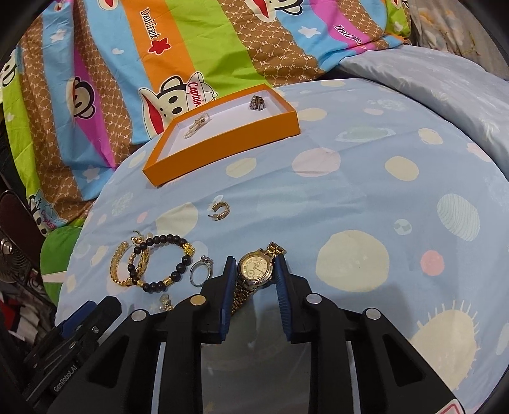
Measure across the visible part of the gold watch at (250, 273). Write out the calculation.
Actual span ~ 2.1 cm
Opposite edges: (239, 261), (262, 285)
Span in pixels = sqrt((262 - 239)**2 + (285 - 261)**2) = 33 px
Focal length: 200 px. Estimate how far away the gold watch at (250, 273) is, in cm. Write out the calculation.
Distance from the camera = focal length * actual span / span in pixels = 200 * 2.1 / 33 = 12.7 cm
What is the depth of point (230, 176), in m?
0.205
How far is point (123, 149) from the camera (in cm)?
47.2
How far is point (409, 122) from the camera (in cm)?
17.6
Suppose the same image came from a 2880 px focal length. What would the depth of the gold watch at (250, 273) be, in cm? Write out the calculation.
Distance from the camera = focal length * actual span / span in pixels = 2880 * 2.1 / 33 = 183.3 cm
